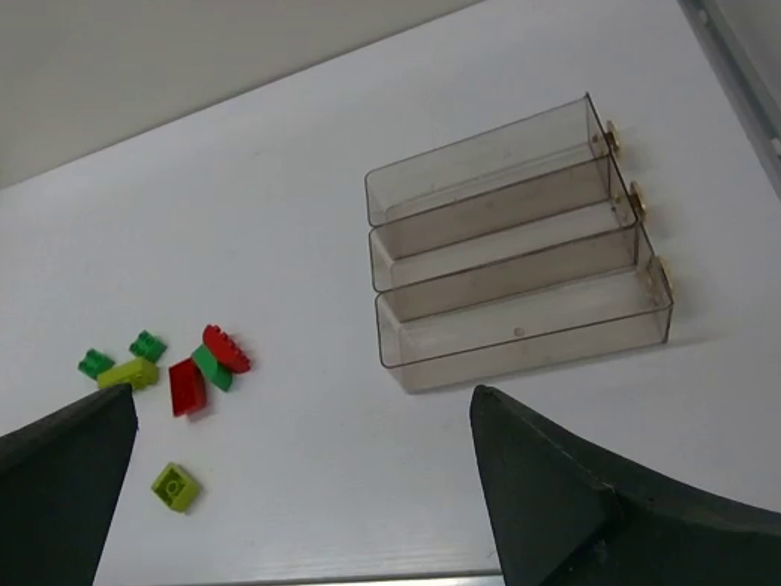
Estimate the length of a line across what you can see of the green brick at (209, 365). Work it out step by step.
Actual size ≈ 5.5 cm
Edge pixels: (195, 350), (229, 387)
Size in the image = sqrt((229 - 195)^2 + (387 - 350)^2) = 50 px
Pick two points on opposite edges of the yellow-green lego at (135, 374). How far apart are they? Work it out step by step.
Actual size ≈ 6.7 cm
Edge pixels: (101, 388), (157, 366)
Size in the image = sqrt((157 - 101)^2 + (388 - 366)^2) = 60 px
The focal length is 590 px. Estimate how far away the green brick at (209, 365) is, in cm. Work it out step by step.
Depth = focal length * actual size / size in the image = 590 * 5.5 / 50 = 64.9 cm
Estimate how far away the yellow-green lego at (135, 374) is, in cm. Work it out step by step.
Depth = focal length * actual size / size in the image = 590 * 6.7 / 60 = 65.9 cm
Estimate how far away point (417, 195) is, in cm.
65.3
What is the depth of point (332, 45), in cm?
83.9
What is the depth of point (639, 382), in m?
0.47
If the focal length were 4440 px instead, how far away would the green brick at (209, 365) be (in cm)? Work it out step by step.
Depth = focal length * actual size / size in the image = 4440 * 5.5 / 50 = 488.4 cm
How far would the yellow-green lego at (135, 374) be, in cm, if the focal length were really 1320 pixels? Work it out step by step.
Depth = focal length * actual size / size in the image = 1320 * 6.7 / 60 = 147.4 cm
